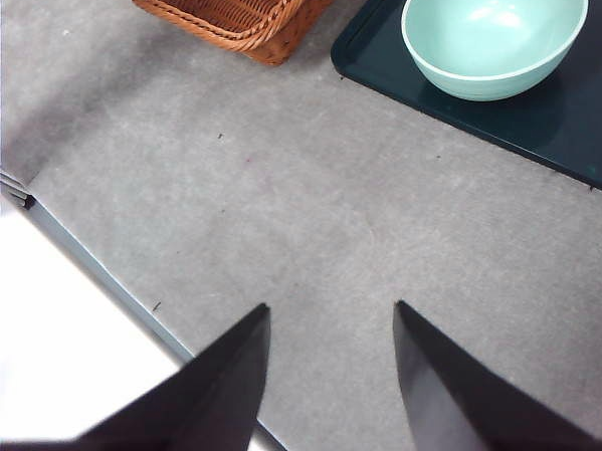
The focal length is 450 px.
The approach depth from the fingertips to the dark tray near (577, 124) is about 0.211 metres.
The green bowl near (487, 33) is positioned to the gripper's right.
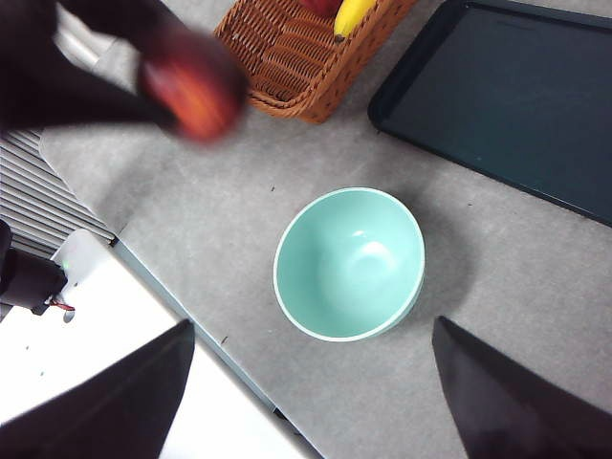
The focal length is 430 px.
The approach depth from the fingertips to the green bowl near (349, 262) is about 0.232 metres.
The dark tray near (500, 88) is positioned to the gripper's right.
